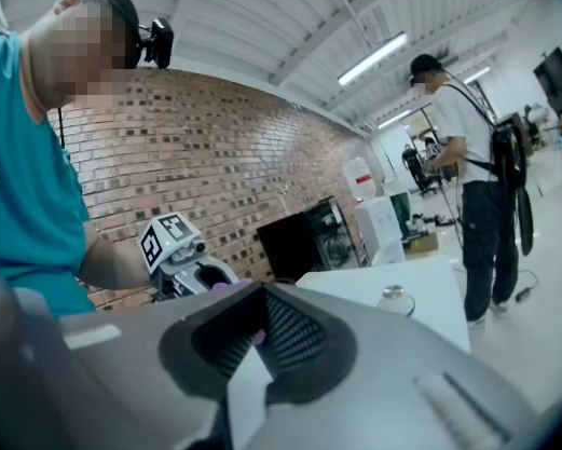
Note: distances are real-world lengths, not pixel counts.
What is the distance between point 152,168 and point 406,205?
3.407 m

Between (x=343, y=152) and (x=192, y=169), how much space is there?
2.690m

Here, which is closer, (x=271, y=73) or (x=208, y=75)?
(x=208, y=75)

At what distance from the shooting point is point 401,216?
2602mm

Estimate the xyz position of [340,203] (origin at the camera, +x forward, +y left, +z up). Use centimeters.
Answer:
(201.8, -75.6, 26.3)

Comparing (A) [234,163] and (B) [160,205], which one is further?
(A) [234,163]

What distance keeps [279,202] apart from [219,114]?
33.19 inches

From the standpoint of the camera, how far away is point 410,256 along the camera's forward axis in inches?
71.25

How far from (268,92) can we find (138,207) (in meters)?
1.870

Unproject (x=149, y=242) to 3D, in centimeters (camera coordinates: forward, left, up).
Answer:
(20.4, 19.9, -3.2)

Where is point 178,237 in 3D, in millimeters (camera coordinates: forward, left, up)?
(223, 157, -23)

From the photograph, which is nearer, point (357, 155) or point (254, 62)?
point (254, 62)

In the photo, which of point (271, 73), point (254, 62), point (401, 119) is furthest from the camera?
point (401, 119)

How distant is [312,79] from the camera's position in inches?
82.72

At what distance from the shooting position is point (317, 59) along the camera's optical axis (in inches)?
66.24

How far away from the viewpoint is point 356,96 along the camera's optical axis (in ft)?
9.571

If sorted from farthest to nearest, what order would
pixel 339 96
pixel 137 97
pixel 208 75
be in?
pixel 339 96 → pixel 208 75 → pixel 137 97

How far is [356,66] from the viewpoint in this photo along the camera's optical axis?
153.2 cm

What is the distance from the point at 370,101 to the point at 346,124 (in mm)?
966

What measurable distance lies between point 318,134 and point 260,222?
183.4 cm

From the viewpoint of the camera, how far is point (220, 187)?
0.933 metres

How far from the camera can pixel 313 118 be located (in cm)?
224.4

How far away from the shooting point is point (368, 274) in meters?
0.582
